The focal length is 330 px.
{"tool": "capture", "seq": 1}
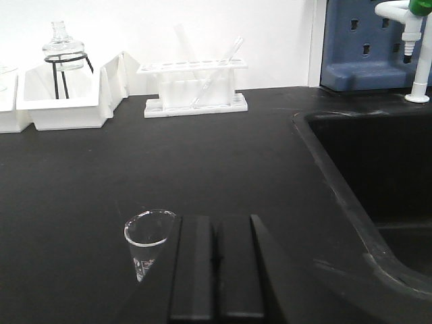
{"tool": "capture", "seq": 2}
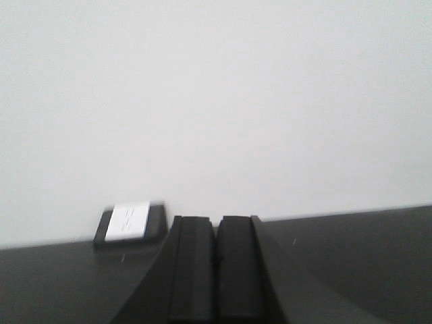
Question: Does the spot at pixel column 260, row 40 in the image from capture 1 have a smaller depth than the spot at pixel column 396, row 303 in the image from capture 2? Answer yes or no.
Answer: no

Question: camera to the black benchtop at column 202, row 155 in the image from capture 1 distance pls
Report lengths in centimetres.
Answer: 53.4 cm

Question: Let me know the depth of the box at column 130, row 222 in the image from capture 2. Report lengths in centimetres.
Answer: 75.5 cm

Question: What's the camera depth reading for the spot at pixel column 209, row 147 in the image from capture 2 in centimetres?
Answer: 77.1 cm

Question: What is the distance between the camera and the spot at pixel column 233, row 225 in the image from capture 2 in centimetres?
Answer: 11.0 cm

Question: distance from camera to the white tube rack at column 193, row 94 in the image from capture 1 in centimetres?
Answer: 70.7 cm

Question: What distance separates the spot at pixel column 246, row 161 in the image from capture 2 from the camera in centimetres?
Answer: 76.9 cm

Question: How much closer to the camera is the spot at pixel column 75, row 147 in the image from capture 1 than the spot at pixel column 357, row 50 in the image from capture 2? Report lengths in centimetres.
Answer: 11.6 cm

